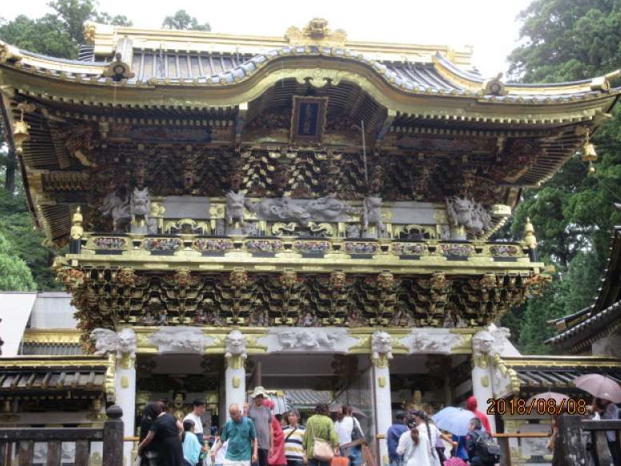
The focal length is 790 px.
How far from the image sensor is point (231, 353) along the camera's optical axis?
1584 cm

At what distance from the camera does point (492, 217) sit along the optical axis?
64.4ft

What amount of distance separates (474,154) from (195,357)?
7.72 metres

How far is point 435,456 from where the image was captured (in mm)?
11051

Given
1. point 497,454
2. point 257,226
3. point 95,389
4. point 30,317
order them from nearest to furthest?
point 497,454 → point 95,389 → point 257,226 → point 30,317

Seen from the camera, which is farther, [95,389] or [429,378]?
[429,378]

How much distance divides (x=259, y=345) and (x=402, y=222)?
4.41 meters

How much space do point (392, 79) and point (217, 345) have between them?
21.2ft

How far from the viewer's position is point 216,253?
614 inches

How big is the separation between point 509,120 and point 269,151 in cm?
514

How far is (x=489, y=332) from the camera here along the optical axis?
55.9 ft

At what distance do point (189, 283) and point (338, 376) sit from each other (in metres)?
4.91

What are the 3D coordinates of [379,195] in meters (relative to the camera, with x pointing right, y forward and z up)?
(1.57, 17.94, 0.84)

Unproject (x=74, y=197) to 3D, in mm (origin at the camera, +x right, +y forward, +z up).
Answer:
(-5403, 18151, 817)

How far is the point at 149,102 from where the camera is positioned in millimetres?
15545

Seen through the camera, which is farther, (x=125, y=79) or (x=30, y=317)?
(x=30, y=317)

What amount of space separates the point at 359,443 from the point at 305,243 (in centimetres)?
477

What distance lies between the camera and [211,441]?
15074mm

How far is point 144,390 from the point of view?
17.7 metres

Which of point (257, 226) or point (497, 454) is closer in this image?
point (497, 454)

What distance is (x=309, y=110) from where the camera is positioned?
56.1ft

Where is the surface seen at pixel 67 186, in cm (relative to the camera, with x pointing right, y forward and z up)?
(-551, 1803, 105)

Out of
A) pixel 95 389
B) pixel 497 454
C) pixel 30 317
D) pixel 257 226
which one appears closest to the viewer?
pixel 497 454
